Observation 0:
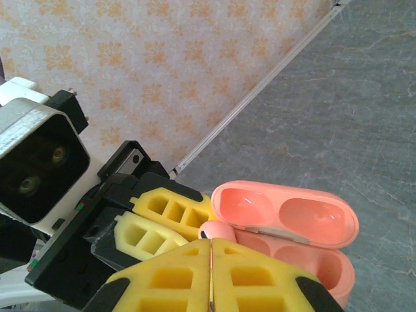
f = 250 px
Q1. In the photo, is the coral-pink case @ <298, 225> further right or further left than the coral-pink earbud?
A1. right

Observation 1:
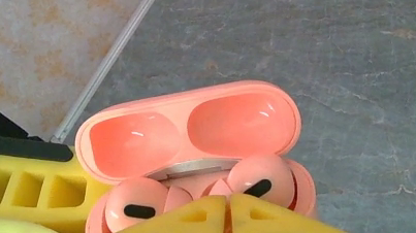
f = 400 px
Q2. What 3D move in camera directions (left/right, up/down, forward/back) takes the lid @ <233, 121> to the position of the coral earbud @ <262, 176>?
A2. right: 0.7 centimetres; down: 1.1 centimetres; back: 1.3 centimetres

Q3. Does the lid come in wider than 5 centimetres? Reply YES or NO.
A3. NO

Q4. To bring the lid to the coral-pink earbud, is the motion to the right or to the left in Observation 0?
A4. left

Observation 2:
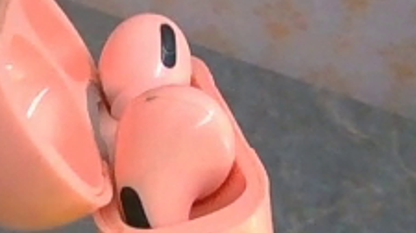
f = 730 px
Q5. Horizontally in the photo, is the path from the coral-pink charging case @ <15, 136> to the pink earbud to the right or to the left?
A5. right

